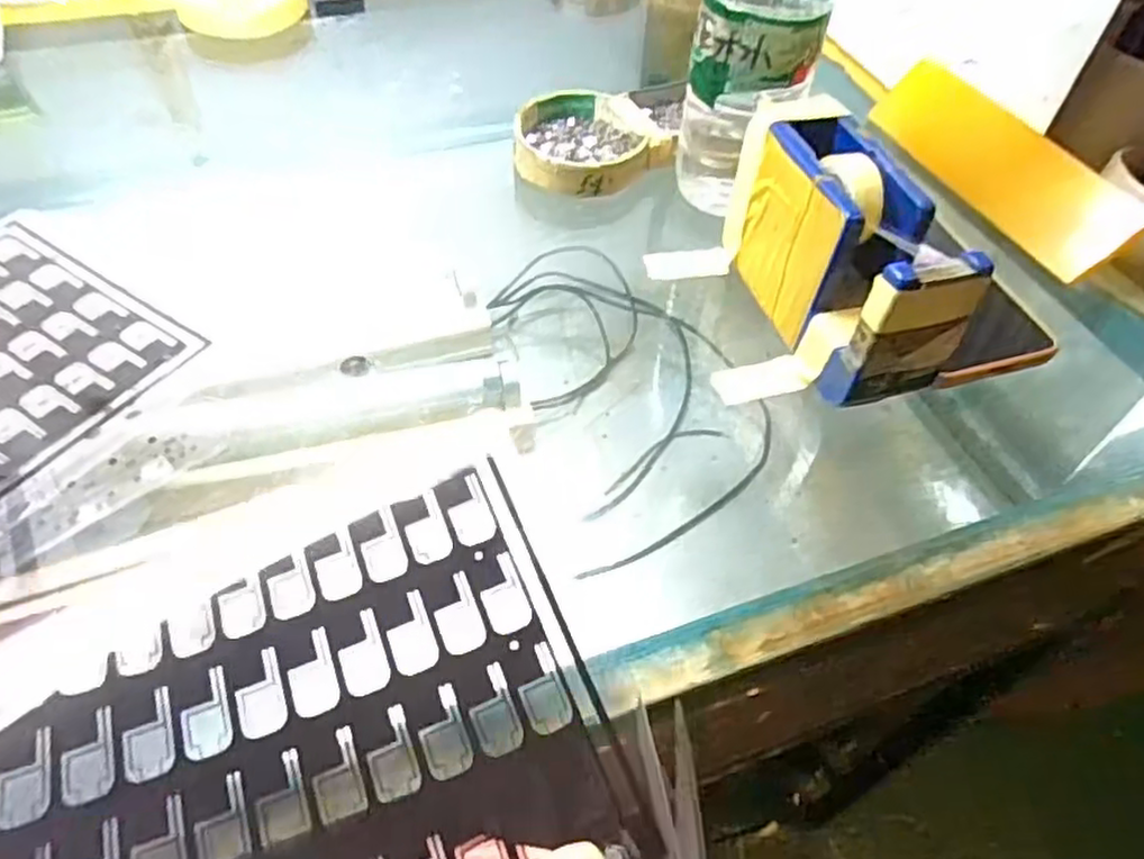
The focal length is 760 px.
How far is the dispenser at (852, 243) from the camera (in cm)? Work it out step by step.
Edges: (847, 115), (847, 407)
Real span: about 13.5 cm
Span in pixels = 407 - 115 = 292 px
Depth = focal length * real span / span in pixels = 760 * 13.5 / 292 = 35.1 cm
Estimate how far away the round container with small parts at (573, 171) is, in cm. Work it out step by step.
Edges: (513, 143), (649, 143)
Real span: about 8.3 cm
Span in pixels = 649 - 513 = 136 px
Depth = focal length * real span / span in pixels = 760 * 8.3 / 136 = 46.4 cm
